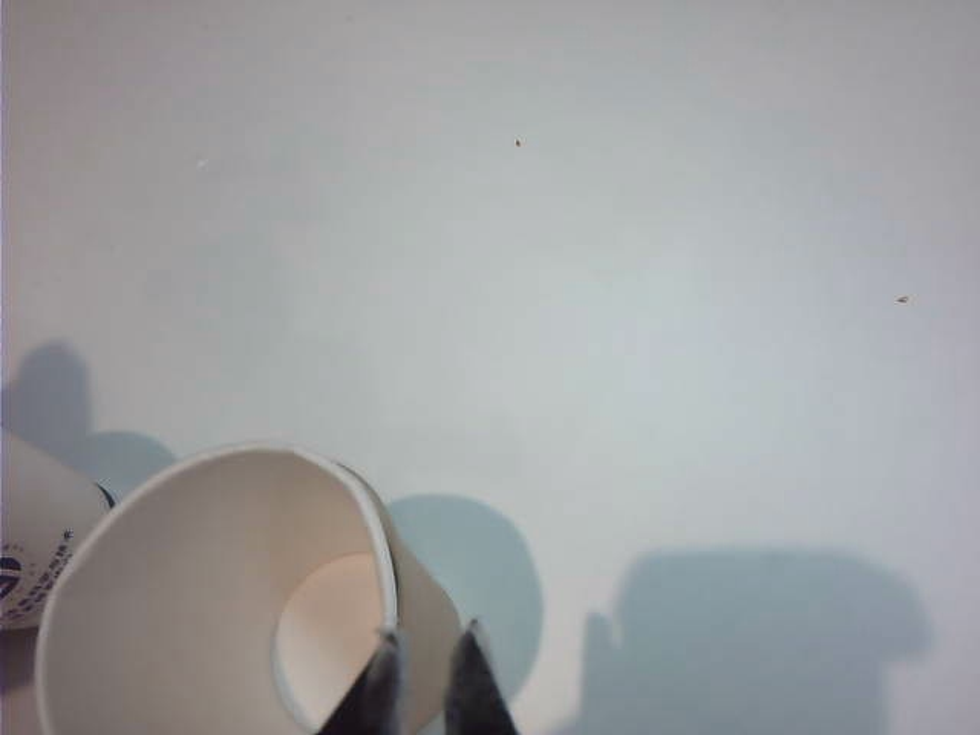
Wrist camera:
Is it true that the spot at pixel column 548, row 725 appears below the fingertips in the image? Yes.
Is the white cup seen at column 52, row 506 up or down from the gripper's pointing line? It's down.
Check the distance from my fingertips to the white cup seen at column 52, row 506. I'd put it at 175 mm.
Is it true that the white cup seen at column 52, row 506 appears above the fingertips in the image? Yes.
